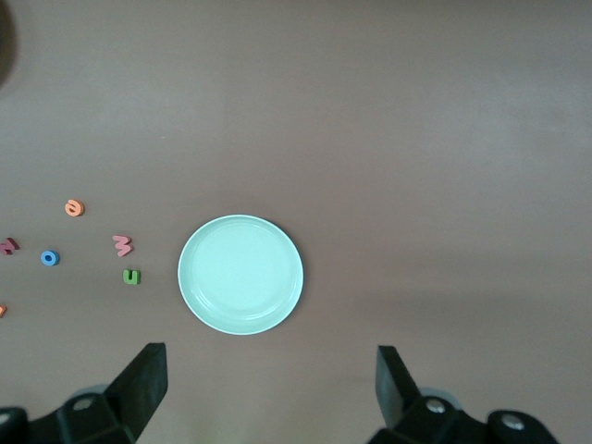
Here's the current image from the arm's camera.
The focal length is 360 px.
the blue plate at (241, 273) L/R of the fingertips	Left.
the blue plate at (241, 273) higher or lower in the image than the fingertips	Higher.
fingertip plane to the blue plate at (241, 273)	42 centimetres.
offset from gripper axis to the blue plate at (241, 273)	Left by 8 centimetres, down by 7 centimetres.
